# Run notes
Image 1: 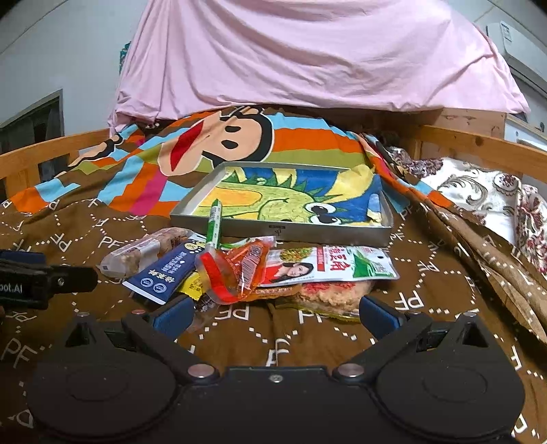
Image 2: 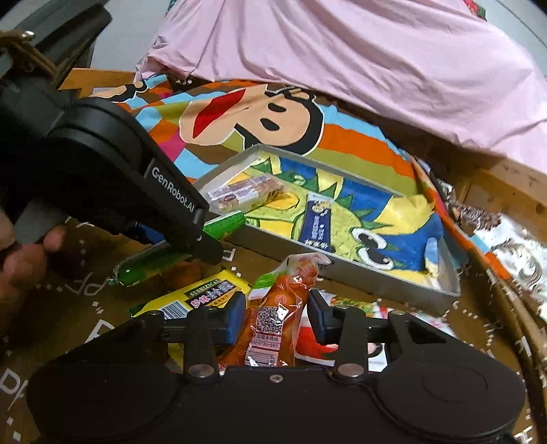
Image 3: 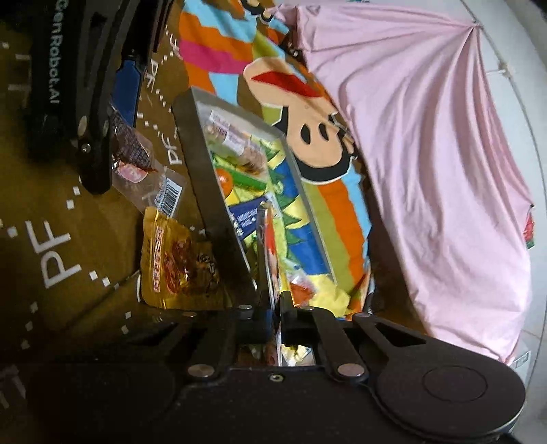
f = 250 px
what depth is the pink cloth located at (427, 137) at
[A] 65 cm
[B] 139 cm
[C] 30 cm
A

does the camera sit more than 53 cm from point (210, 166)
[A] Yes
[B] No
B

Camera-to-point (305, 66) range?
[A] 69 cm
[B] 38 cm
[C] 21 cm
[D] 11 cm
A

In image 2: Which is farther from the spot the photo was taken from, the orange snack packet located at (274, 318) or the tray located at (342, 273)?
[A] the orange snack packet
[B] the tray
B

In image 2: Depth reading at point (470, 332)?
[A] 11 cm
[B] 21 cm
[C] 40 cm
B

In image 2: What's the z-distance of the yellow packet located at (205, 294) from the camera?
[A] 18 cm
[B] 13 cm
A

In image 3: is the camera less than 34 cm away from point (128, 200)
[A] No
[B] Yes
B

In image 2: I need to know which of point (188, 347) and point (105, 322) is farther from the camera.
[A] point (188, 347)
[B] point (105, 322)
B

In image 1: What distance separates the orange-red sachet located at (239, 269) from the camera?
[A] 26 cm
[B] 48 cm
A

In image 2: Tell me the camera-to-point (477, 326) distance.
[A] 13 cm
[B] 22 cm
B

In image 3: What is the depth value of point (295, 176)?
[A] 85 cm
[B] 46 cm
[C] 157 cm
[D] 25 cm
B

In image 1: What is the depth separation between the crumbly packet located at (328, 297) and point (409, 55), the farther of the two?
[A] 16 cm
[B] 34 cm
B

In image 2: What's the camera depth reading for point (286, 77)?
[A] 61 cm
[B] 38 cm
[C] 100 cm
A

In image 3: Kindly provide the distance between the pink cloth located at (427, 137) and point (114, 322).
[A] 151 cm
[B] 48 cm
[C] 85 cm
C

